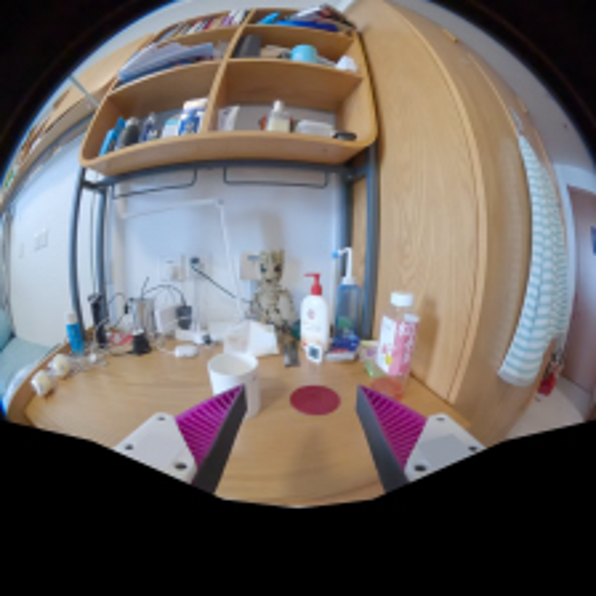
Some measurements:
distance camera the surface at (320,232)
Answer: 0.741 m.
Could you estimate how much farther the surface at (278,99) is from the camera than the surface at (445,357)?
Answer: 0.203 m.
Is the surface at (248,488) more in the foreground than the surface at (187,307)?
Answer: Yes.
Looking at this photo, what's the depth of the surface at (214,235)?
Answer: 0.670 m.
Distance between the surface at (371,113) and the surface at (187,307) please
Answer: 0.740 m.
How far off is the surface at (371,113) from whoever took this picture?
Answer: 0.446 m.
